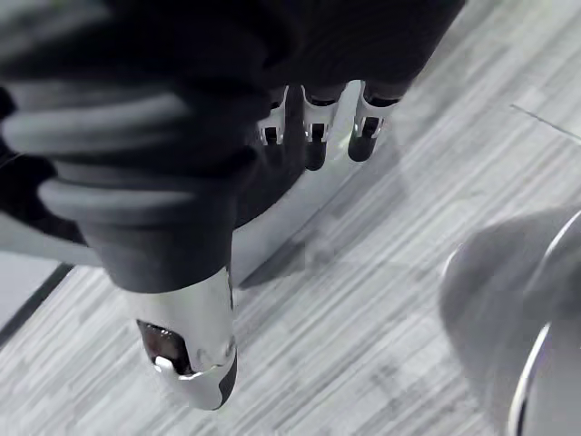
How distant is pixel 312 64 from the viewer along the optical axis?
6.4 cm

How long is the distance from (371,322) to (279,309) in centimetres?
21.6

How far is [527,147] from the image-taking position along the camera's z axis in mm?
536

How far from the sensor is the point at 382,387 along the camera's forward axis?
20.56 inches

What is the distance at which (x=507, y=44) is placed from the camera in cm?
61.1

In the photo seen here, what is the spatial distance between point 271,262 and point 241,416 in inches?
14.01

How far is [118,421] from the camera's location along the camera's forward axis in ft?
2.522

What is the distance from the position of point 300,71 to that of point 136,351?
3.158 feet

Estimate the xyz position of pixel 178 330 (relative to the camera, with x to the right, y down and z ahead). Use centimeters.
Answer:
(-2.3, 2.2, 5.9)

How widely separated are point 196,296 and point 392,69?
74 millimetres

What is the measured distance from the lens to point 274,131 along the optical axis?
0.135 m

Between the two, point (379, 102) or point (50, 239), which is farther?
point (50, 239)

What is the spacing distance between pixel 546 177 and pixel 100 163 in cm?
70.5

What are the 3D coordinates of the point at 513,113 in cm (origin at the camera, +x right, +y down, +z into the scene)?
(48.0, -23.9, 56.4)

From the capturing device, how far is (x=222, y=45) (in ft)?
0.152

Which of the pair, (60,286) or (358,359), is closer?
(358,359)

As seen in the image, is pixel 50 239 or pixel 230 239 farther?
pixel 50 239

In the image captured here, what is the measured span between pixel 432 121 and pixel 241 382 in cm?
75.8

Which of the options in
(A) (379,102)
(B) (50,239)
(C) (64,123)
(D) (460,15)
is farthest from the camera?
(D) (460,15)

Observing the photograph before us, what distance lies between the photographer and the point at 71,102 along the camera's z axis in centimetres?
4.4

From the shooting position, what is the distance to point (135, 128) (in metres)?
0.043

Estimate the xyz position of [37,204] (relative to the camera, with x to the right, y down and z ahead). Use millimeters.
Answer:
(-259, -25, 286)

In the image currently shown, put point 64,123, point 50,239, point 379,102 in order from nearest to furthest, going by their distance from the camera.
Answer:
point 64,123 → point 379,102 → point 50,239
